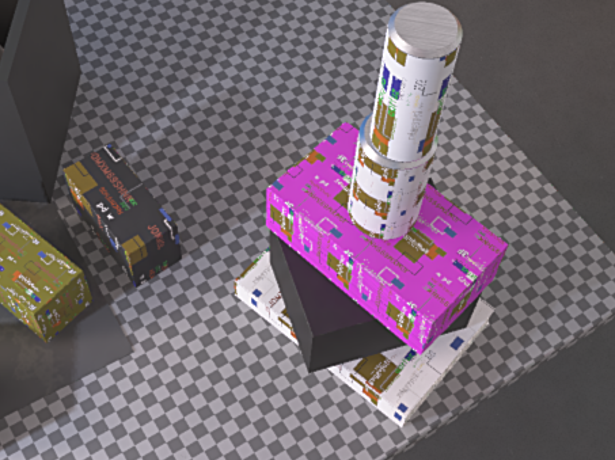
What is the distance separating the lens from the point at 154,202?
1.026 metres

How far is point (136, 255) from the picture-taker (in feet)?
3.293

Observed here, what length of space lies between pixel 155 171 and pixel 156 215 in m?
0.134

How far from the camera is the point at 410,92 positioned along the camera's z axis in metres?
0.691

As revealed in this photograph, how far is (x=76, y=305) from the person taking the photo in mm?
1020

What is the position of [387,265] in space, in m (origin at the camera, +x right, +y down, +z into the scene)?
(0.073, 0.032, 0.860)

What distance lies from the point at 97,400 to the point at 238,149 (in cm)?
35.3

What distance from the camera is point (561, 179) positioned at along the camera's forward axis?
2111 mm

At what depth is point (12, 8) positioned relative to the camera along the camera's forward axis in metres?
1.102

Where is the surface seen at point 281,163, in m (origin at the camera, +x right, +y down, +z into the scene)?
(-0.031, -0.081, 1.152)

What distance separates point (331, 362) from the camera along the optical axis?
97.1 cm

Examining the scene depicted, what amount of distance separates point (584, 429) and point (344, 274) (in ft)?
3.594

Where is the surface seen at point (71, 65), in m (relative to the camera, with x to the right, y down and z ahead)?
(-0.288, -0.200, 1.157)

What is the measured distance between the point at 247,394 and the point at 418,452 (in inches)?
33.83

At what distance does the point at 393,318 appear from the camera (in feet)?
2.894

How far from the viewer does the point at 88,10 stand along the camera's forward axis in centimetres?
126.7
